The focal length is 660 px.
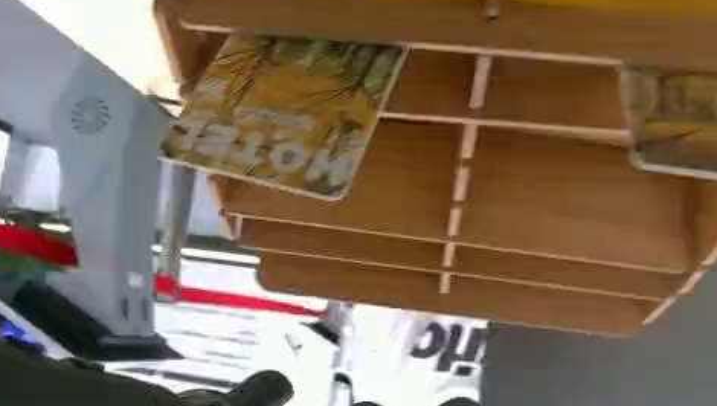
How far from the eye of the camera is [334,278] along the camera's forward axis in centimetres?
32.4

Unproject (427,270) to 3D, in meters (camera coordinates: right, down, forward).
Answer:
(0.032, 0.031, 0.301)

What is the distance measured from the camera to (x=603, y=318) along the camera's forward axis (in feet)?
0.985

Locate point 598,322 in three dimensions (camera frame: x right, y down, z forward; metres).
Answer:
(0.111, 0.055, 0.300)

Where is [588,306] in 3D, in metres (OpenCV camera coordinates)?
(0.107, 0.048, 0.303)

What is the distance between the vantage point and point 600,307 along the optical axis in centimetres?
30.2

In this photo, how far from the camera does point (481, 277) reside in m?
0.295

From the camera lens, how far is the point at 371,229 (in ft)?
0.912

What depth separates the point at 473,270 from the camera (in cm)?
29.3

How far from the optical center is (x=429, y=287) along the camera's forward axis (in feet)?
1.040

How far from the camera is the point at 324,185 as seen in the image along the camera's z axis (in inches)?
6.59

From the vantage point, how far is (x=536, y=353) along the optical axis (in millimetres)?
394
